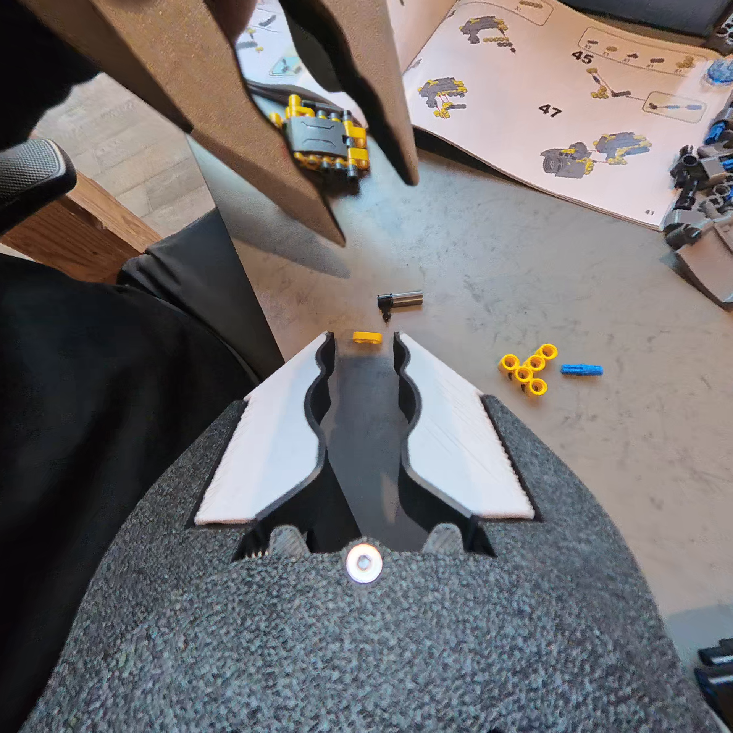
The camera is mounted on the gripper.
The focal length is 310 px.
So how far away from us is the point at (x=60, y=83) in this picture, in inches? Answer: 7.1 inches.
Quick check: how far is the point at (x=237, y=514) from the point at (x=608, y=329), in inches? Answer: 6.9 inches.
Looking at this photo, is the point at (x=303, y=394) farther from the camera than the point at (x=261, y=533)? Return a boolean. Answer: True
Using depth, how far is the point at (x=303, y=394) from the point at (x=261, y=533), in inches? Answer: 1.6 inches.
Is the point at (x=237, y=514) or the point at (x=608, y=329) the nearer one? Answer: The point at (x=237, y=514).
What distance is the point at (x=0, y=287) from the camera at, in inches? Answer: 6.4 inches.
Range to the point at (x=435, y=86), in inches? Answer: 7.3 inches.
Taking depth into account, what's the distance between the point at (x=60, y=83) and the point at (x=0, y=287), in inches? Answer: 5.0 inches.
